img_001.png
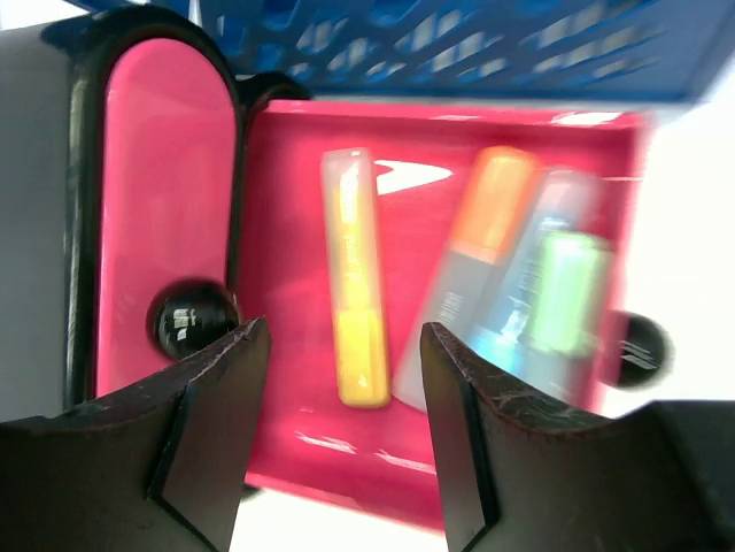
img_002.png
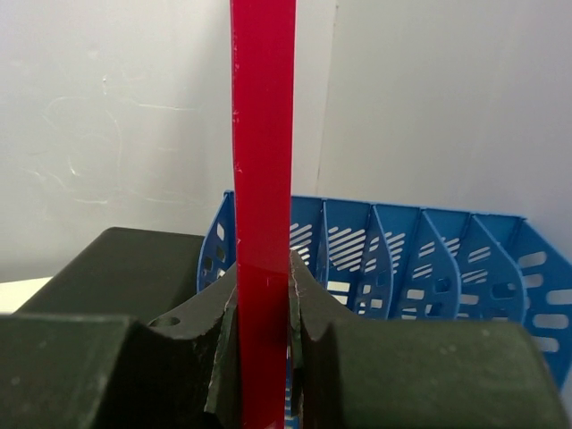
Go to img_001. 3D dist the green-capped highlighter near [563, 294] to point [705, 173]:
10 cm.
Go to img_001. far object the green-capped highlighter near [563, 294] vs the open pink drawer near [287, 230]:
The open pink drawer.
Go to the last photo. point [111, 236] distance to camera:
50 cm.
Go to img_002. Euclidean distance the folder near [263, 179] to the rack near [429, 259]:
30 cm.
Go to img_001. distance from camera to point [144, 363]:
14 cm.
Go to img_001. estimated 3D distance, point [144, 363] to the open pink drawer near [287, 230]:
10 cm.
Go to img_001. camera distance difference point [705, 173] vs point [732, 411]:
17 cm.
